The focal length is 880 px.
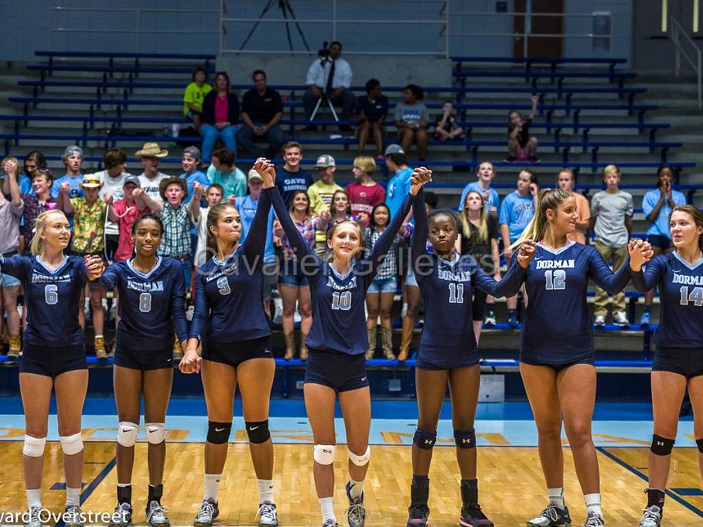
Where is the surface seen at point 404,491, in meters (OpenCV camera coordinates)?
(0.37, 1.57, 6.05)

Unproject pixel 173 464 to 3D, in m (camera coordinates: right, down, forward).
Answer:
(-1.35, 1.53, 6.69)

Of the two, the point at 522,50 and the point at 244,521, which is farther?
the point at 522,50

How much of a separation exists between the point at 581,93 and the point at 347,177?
16.6 feet

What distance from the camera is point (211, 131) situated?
12.4 m

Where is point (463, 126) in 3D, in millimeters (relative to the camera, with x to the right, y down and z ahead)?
(1752, -2146, 13801)

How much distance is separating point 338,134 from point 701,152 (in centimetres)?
571

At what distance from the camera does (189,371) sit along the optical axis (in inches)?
198

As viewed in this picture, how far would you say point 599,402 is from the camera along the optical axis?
9463 mm

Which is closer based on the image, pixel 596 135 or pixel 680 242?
pixel 680 242

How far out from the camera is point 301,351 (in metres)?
9.33

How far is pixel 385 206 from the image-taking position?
30.1 ft

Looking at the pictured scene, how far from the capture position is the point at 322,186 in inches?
392

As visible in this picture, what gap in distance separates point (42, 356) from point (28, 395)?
0.23 m

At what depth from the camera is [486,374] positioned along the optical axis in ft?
31.2

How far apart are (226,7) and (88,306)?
806 cm

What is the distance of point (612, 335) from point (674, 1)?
9.19m

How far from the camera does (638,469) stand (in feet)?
22.0

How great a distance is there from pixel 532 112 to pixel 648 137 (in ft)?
7.57

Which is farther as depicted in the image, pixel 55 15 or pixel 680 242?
pixel 55 15

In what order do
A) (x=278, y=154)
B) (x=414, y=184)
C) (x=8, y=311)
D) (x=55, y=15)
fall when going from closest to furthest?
(x=414, y=184) → (x=8, y=311) → (x=278, y=154) → (x=55, y=15)

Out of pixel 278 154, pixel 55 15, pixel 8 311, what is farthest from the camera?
pixel 55 15

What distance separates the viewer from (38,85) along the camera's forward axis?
1484 cm
